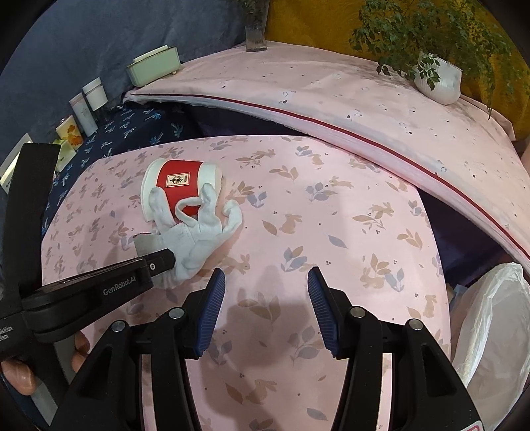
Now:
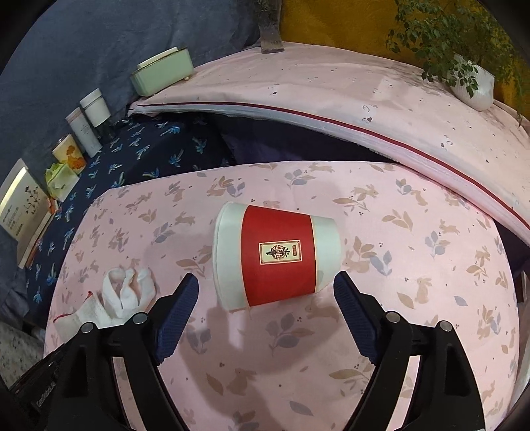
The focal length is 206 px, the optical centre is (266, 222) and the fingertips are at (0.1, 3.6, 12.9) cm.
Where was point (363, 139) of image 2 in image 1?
[278, 118]
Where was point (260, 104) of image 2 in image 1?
[212, 95]
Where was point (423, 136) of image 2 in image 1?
[330, 111]
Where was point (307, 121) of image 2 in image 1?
[240, 107]
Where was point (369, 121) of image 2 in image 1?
[284, 103]
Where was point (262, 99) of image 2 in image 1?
[213, 92]
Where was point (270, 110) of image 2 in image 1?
[217, 100]
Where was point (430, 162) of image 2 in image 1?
[335, 132]
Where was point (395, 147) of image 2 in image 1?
[303, 122]
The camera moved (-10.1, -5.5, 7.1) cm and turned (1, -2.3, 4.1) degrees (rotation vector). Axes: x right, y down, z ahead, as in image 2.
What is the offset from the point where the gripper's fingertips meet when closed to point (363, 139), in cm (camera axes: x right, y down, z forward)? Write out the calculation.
Match in image 1: (278, 118)
Lens distortion: too large to triangulate
Depth ≈ 21.9 cm
Right of the camera ≈ 12.1 cm
Down from the camera ≈ -10.3 cm
Offset = (right, down, depth) - fingertips = (12.1, -10.3, 21.9) - (0.1, 3.6, 12.9) = (12.0, -13.9, 9.0) cm
Between the fingers? no
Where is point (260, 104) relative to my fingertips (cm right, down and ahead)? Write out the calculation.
Match in image 1: (212, 95)
Lens distortion: too large to triangulate
Depth ≈ 27.9 cm
Right of the camera ≈ -0.8 cm
Down from the camera ≈ -18.3 cm
Offset = (right, down, depth) - fingertips = (-0.8, -18.3, 27.9) - (0.1, 3.6, 12.9) = (-0.9, -21.9, 15.0) cm
Between the fingers? no
